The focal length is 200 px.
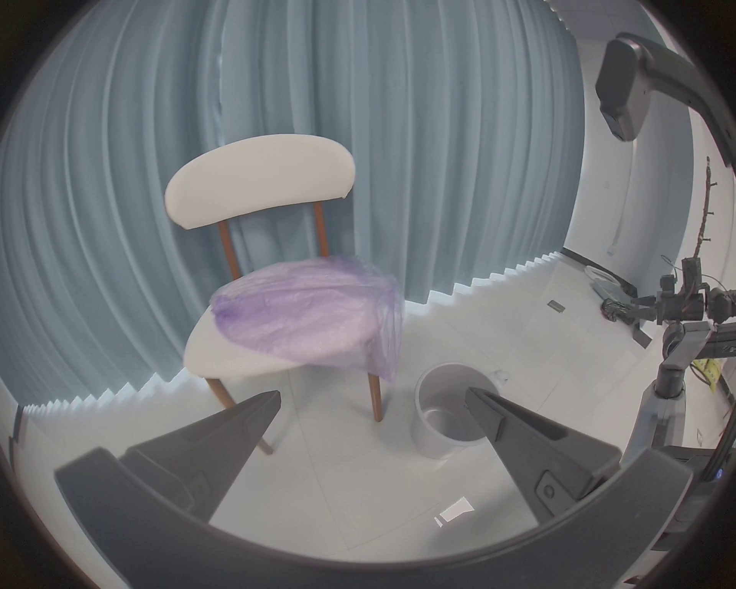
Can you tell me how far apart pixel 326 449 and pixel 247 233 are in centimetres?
73.1

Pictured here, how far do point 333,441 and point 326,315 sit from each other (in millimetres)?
480

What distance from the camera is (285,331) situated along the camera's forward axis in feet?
1.011

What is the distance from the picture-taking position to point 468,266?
114.6 cm

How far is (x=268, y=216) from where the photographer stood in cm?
60.4

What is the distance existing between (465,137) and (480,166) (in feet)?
0.710

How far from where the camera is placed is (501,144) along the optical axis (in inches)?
29.95

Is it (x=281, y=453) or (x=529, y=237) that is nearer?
(x=281, y=453)

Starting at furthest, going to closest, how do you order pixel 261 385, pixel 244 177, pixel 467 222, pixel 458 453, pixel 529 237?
pixel 529 237, pixel 467 222, pixel 261 385, pixel 458 453, pixel 244 177

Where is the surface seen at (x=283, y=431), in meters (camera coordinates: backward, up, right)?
(-0.554, -0.455, -0.282)

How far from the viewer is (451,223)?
36.51 inches

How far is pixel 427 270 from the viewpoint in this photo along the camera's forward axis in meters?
0.954

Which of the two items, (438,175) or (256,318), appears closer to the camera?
(256,318)

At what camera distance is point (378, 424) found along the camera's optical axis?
587 millimetres

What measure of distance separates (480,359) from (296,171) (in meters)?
0.967

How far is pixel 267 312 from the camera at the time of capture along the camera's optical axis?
310mm

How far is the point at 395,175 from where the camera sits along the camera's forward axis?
2.151 ft

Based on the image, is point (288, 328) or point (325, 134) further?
point (325, 134)

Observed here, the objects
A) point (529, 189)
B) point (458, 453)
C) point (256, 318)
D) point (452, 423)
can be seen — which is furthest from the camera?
point (529, 189)

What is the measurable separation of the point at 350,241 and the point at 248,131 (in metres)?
0.499

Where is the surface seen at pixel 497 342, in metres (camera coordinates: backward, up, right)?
(-0.852, -0.228, 0.637)

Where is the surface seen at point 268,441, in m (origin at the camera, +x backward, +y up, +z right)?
(-0.518, -0.478, -0.323)

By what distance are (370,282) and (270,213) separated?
46.1cm
